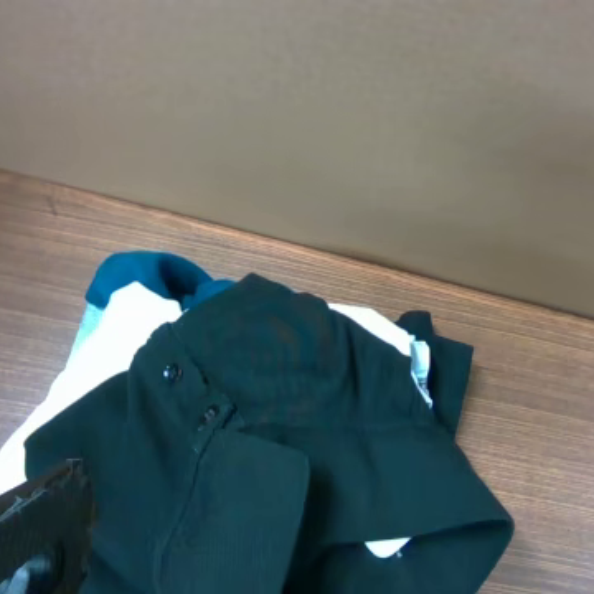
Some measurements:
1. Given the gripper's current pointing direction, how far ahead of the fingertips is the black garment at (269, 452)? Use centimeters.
12.2 centimeters.
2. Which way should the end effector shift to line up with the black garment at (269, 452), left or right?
Left.
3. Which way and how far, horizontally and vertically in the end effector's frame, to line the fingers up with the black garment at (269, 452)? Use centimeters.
Left: 4.0 centimeters and down: 10.3 centimeters.
